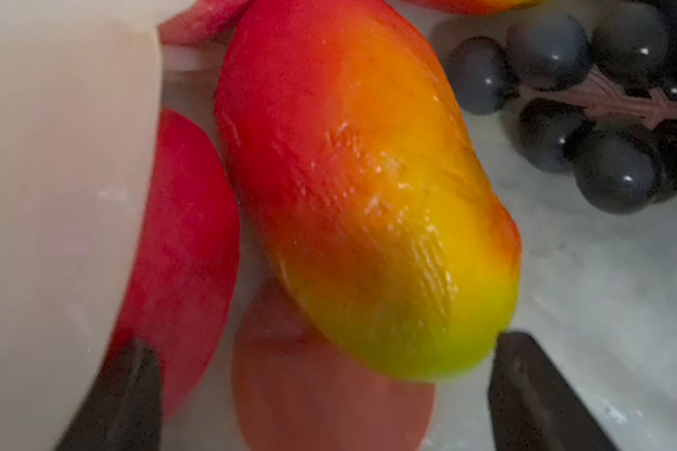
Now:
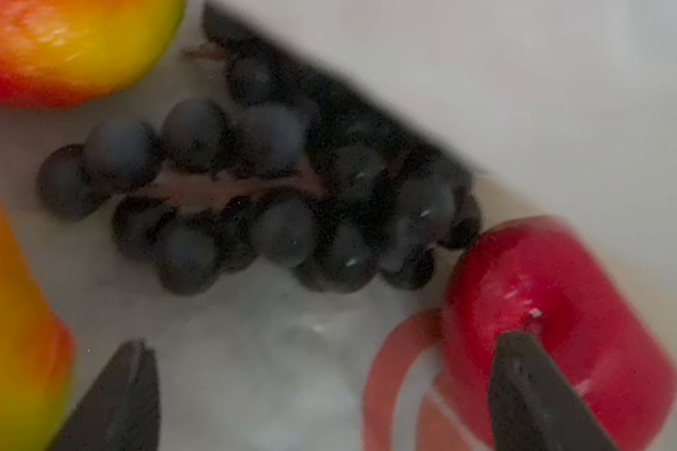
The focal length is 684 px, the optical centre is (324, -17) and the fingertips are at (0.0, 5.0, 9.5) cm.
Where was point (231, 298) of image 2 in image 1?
[635, 233]
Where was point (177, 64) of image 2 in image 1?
out of view
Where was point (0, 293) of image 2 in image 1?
[464, 162]
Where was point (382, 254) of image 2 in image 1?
out of view
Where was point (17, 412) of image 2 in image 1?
[490, 288]
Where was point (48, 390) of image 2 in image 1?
[511, 274]
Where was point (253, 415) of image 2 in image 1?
[664, 361]
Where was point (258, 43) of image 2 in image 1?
out of view
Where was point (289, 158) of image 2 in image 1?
out of view
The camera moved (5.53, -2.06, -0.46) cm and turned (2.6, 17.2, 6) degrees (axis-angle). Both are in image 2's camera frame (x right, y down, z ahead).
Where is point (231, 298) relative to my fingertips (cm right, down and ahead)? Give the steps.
In image 1: (635, 233)
Lens distortion: small
Corrected for the turn = (635, 233) rotated by (-2.6, -17.2, -6) degrees = (438, 224)
Parallax in x = 438 - 231 = 207 px
Pixels from centre = 438 - 324 = 114 px
Depth = (focal length * move right - pixels from centre * move ahead) / parallax = (684 * 5.53 - 114 * (-0.46)) / 207 = (3782.52 - (-52.44)) / 207 = 3834.96 / 207 = 18.5 cm
Right of the camera: about -2.5 cm
Down from the camera: about 7.9 cm
From the fingertips = (right, down, depth) - fingertips = (-2.5, 7.9, 18.5) - (0.0, 5.0, 9.5) = (-2.5, 2.9, 9.0) cm
Between the fingers? no
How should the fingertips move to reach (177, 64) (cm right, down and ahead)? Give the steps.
In image 1: out of view, so can't triangulate
Depth by eye: about 21.6 cm
Right of the camera: about -4.6 cm
Down from the camera: about 2.4 cm
From the fingertips = (right, down, depth) - fingertips = (-4.6, 2.4, 21.6) - (0.0, 5.0, 9.5) = (-4.6, -2.6, 12.1) cm
Between the fingers? no
